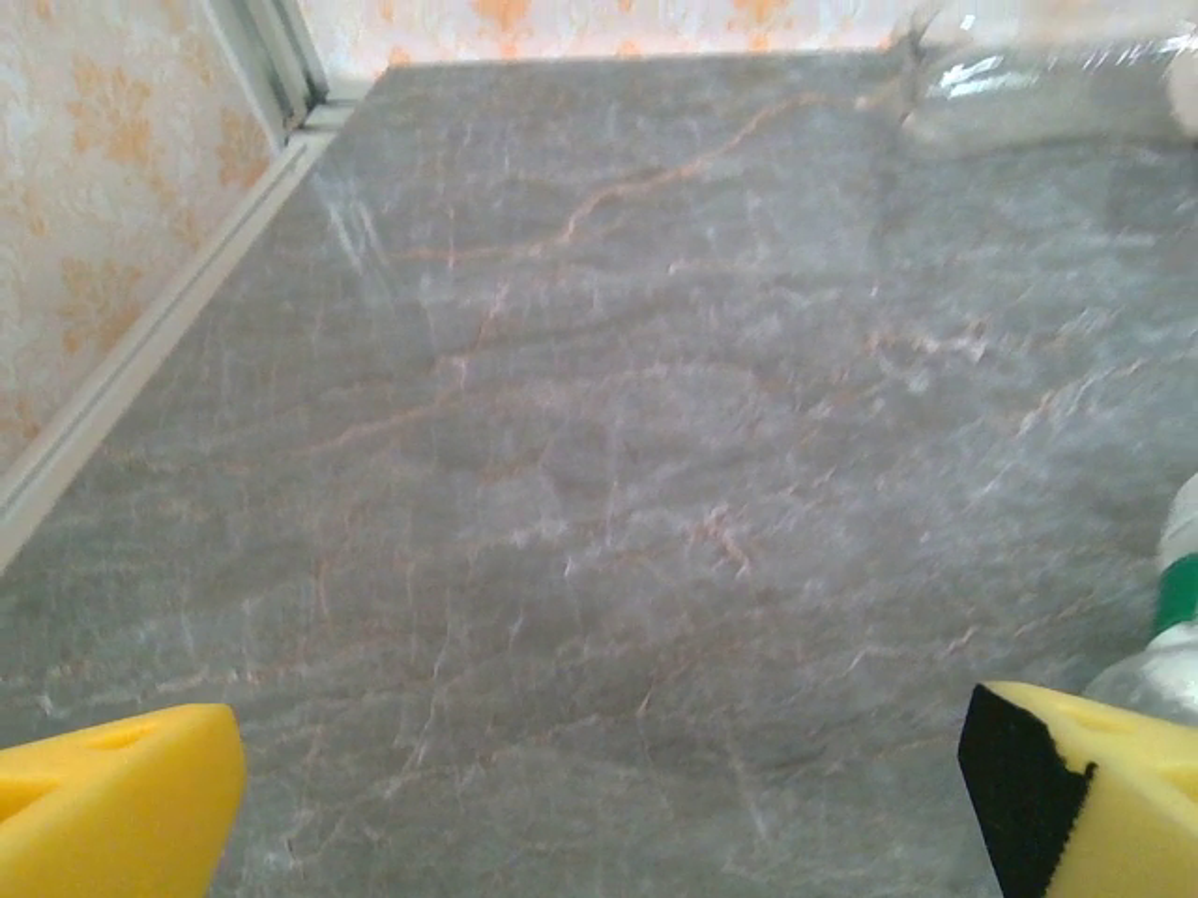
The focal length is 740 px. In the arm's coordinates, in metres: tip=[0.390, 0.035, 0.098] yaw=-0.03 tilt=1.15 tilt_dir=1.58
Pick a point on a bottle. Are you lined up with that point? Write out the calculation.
Bottle: at (1000, 79)
Spot straight below the gripper: (636, 864)
Error right in the image ≈ 0.150 m
Error up in the image ≈ 0.256 m
Image right, in the arm's axes = (cos(yaw), sin(yaw)) = (cos(-0.03), sin(-0.03)) = (1.000, -0.030)
Image up, in the arm's axes = (-sin(yaw), cos(yaw)) = (0.030, 1.000)
Move = error right × image right + error up × image up = 0.150 × (1.000, -0.030) + 0.256 × (0.030, 1.000) = (0.158, 0.252) m
New position = tip + move = (0.390, 0.035) + (0.158, 0.252) = (0.548, 0.287) m
Length of the move = √(0.158² + 0.252²) = 0.297 m
Lined up (within 0.02 m)? 0.297 ≥ 0.02, so no
